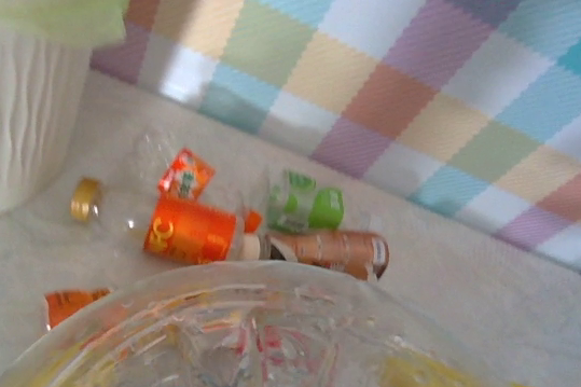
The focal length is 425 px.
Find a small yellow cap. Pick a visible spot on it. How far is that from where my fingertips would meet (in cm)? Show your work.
Where the fingertips would meet: pixel (245, 375), depth ≈ 9.3 cm
Small yellow cap: pixel (86, 199), depth ≈ 37.7 cm
Forward = object depth − fingertip depth = 37.7 − 9.3 = 28.4 cm
Right of the fingertips ≈ -13.9 cm
Down from the fingertips ≈ -4.8 cm
Distance = √(forward² + right² + down²) = √(28.4² + (-13.9)² + (-4.8)²) = 32.0 cm
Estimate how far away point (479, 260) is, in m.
0.637
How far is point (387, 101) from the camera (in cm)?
54.3
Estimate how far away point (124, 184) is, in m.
0.443
